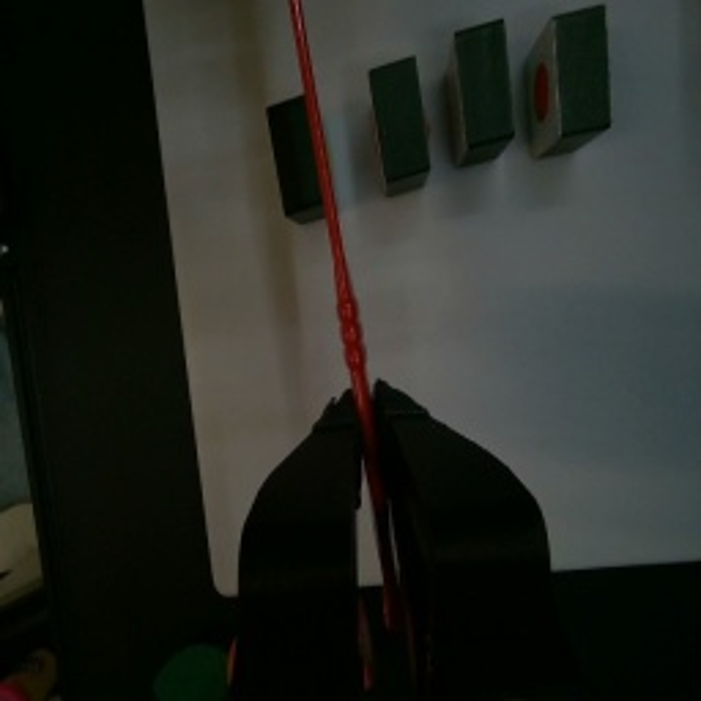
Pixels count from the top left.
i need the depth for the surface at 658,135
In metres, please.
0.20m.
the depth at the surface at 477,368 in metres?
0.22m.
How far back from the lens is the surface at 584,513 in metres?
0.22m.
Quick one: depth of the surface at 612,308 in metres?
0.21m.
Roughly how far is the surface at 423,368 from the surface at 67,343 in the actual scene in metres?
0.20m.
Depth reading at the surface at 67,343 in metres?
0.24m.
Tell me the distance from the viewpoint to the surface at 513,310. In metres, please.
0.21m.
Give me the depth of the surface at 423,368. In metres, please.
0.22m.
